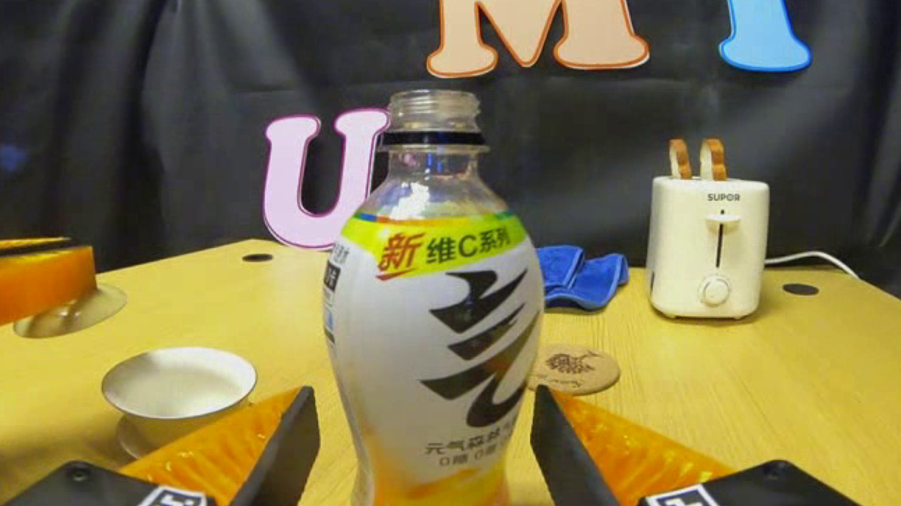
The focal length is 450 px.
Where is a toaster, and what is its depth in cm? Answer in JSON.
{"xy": [709, 244], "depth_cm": 40.0}
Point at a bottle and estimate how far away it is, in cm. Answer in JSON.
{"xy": [435, 345], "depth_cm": 10.5}
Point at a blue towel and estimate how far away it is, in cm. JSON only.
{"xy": [582, 272], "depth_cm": 60.4}
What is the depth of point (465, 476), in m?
0.118
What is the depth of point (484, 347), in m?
0.108
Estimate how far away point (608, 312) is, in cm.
47.9
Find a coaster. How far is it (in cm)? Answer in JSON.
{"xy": [575, 371], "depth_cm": 33.2}
